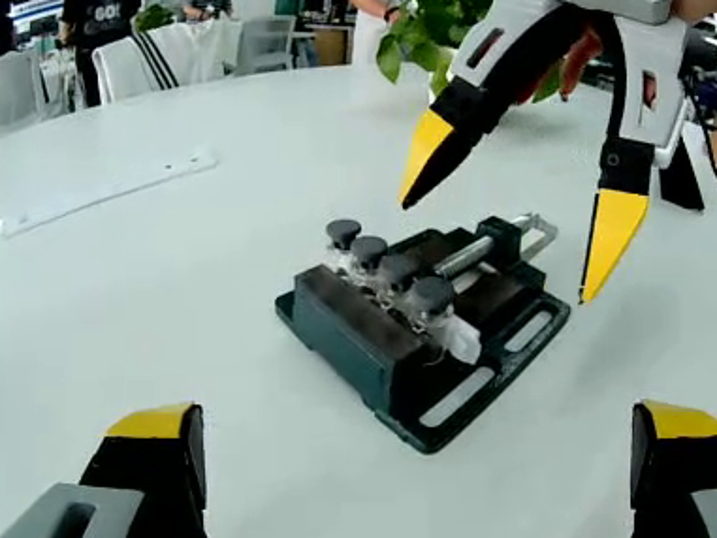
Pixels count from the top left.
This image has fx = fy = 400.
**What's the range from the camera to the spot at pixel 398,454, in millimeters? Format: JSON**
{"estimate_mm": 179}

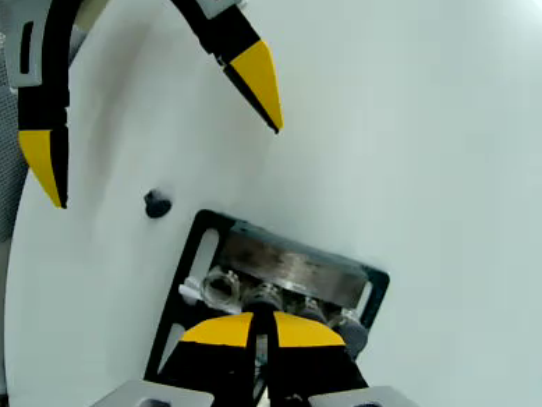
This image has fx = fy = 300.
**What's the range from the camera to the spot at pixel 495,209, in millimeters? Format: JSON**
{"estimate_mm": 196}

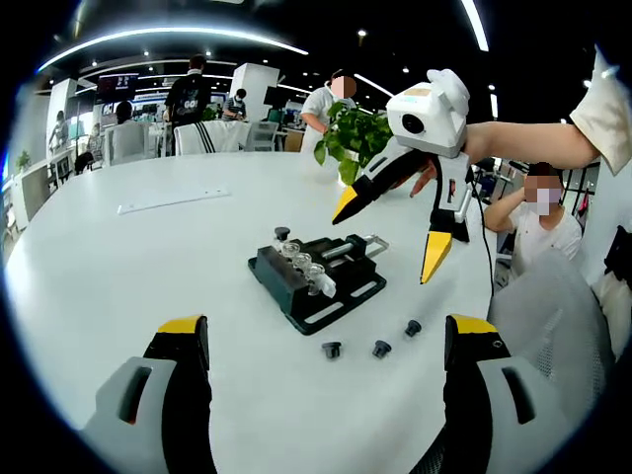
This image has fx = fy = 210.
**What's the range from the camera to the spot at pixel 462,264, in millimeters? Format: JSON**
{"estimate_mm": 399}

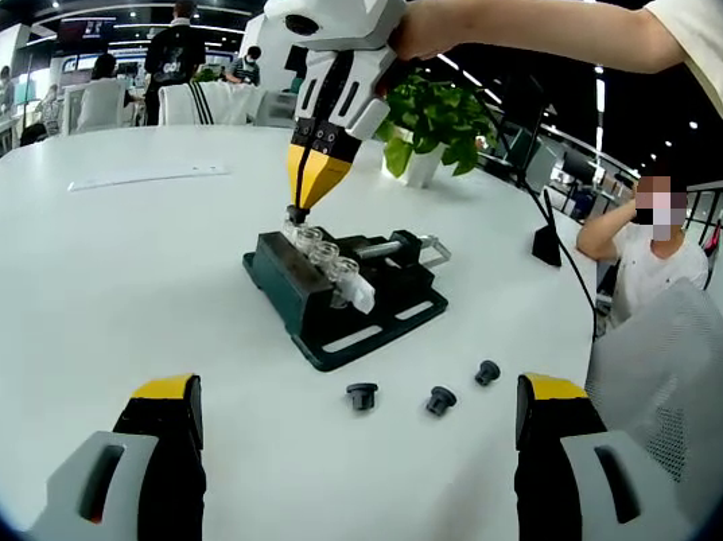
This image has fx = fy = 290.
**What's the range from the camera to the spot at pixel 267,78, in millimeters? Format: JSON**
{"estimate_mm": 3798}

